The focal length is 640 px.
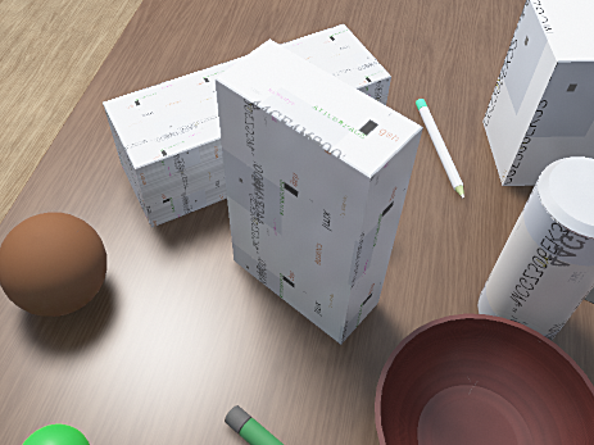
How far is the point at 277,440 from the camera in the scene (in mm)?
373

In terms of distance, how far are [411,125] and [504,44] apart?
0.35 metres

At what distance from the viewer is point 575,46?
406 mm

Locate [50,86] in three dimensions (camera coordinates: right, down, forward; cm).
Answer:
(-65.8, -36.4, 169.0)

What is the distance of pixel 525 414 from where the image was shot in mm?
389

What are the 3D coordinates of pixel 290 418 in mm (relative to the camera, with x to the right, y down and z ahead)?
(-4, 118, 390)

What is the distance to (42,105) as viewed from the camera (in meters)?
1.65

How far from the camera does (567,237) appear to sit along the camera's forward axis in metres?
0.32

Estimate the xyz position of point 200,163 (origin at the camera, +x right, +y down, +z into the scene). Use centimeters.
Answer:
(-6.7, -4.1, 44.1)

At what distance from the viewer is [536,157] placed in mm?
472

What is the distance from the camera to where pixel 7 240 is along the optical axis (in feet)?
1.28

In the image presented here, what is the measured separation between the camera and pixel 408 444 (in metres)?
0.37

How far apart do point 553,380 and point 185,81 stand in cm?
31.3

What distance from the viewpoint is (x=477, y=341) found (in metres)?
0.40

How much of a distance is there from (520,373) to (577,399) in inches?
1.37
